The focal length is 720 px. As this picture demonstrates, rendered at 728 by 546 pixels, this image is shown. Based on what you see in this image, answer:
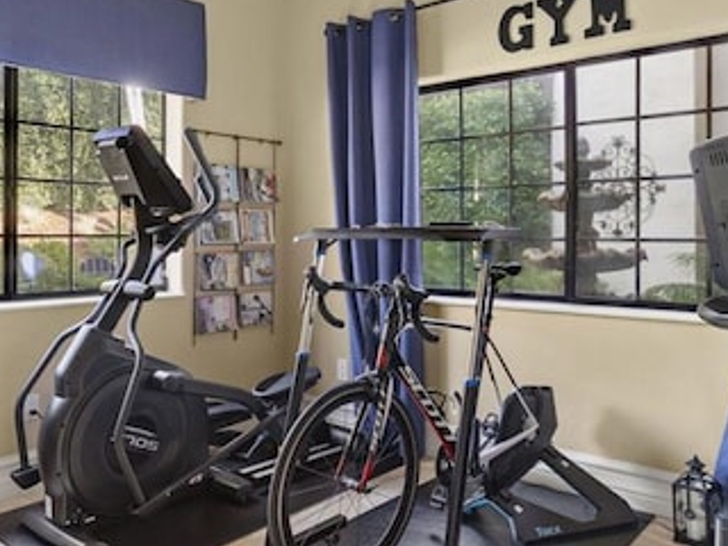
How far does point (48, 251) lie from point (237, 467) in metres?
1.40

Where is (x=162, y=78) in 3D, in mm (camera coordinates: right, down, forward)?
(-1048, -1006, 3626)

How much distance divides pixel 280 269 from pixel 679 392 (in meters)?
2.26

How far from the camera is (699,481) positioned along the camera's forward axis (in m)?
2.89

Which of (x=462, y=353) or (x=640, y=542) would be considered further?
(x=462, y=353)

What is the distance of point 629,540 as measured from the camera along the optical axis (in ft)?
9.70

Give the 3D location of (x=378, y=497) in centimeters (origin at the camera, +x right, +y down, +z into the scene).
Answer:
(5, 100, 326)

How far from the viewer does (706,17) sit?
305 centimetres

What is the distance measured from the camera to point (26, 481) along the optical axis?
8.68ft

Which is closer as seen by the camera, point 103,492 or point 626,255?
point 103,492

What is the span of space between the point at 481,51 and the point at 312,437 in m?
2.25

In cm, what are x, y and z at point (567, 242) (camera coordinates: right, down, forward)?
(94, -15, 352)

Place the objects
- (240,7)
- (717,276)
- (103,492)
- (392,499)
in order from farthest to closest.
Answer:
(240,7) > (392,499) > (103,492) > (717,276)

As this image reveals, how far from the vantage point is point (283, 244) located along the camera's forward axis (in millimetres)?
4407

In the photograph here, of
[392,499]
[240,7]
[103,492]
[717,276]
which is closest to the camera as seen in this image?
[717,276]

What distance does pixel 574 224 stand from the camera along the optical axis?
3494 millimetres

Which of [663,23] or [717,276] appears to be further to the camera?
[663,23]

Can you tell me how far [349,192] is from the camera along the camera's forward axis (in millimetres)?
3966

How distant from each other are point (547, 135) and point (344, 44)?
48.5 inches

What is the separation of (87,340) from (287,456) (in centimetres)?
106

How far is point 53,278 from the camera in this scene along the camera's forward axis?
3384mm

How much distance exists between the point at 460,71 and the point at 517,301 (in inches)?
47.2

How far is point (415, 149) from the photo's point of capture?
12.3 ft
